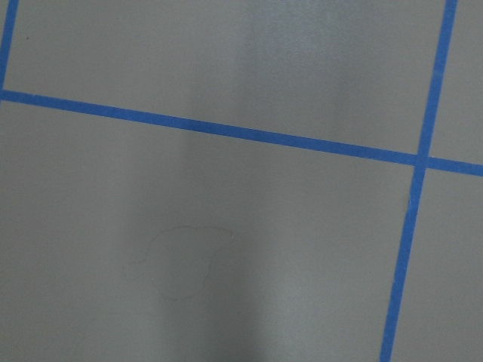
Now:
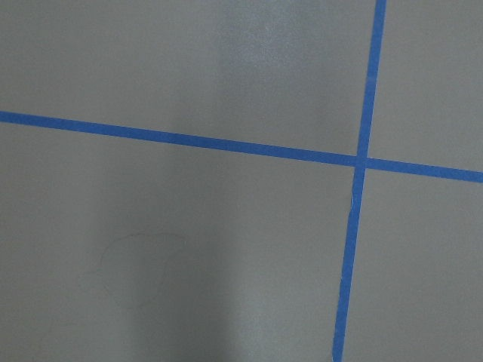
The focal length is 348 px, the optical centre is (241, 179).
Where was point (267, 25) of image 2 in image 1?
[327, 12]
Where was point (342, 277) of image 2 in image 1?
[394, 281]
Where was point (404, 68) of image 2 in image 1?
[474, 62]
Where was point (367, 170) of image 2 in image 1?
[427, 169]
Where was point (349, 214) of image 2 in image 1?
[406, 216]
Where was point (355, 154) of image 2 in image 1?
[415, 152]
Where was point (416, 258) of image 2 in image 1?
[475, 265]
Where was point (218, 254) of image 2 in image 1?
[265, 250]
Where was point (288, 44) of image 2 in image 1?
[349, 33]
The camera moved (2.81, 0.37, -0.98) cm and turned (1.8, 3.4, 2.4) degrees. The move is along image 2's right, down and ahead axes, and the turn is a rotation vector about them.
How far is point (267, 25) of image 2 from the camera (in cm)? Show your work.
Same point in image 1: (327, 12)
Lens distortion: small
Corrected for the turn = (327, 12) rotated by (-1.8, -3.4, -2.4) degrees = (298, 24)
Shift in x = 298 - 267 = 31 px
Pixels from centre = 298 - 241 = 57 px
Depth = (focal length * move right - pixels from centre * move ahead) / shift = (348 * 2.81 - 57 * (-0.98)) / 31 = (977.88 - (-55.86)) / 31 = 1033.74 / 31 = 33.3 cm
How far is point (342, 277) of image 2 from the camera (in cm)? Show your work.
Same point in image 1: (394, 281)
Lens distortion: small
Corrected for the turn = (394, 281) rotated by (-1.8, -3.4, -2.4) degrees = (376, 284)
Shift in x = 376 - 342 = 34 px
Pixels from centre = 376 - 241 = 135 px
Depth = (focal length * move right - pixels from centre * move ahead) / shift = (348 * 2.81 - 135 * (-0.98)) / 34 = (977.88 - (-132.3)) / 34 = 1110.18 / 34 = 32.7 cm
